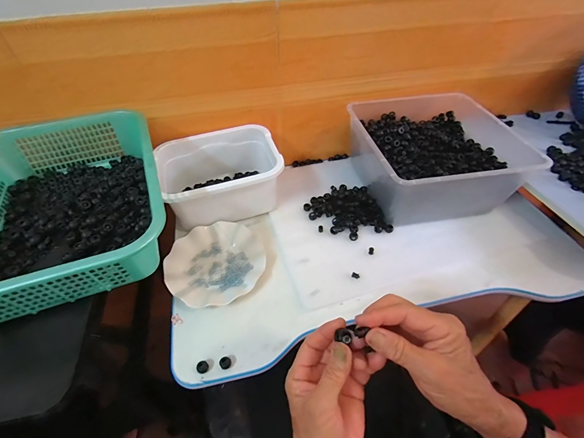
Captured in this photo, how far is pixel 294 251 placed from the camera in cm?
58.0

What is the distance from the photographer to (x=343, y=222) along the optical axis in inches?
24.40

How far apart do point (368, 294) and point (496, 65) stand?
2.364ft

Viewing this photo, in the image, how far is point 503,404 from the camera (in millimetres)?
262

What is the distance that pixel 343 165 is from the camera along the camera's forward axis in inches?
30.73

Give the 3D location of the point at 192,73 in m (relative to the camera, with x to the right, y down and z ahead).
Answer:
(-0.204, -0.296, 0.606)

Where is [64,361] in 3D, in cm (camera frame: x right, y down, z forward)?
(-29.2, 18.3, 36.5)

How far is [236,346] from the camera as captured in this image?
1.523 feet

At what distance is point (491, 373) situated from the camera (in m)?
1.023

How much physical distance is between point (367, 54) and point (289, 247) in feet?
1.671

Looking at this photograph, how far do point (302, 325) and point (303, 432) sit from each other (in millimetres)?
232

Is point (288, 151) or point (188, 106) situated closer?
point (188, 106)

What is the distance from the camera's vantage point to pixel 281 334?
1.575 ft

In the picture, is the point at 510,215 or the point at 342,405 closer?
the point at 342,405

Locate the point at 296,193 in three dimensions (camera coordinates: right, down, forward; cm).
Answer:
(0.9, -5.8, 69.1)

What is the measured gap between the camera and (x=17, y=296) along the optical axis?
343 mm

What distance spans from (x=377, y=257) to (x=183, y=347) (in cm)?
37.7

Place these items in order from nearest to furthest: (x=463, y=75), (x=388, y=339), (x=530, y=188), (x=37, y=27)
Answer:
(x=388, y=339) < (x=37, y=27) < (x=530, y=188) < (x=463, y=75)

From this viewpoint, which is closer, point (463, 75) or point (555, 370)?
point (463, 75)

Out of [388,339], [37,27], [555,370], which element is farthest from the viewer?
[555,370]

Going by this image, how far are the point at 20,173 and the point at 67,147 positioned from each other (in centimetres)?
9.5

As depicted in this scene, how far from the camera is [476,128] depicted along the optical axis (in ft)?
2.326

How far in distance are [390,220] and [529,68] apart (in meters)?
0.612
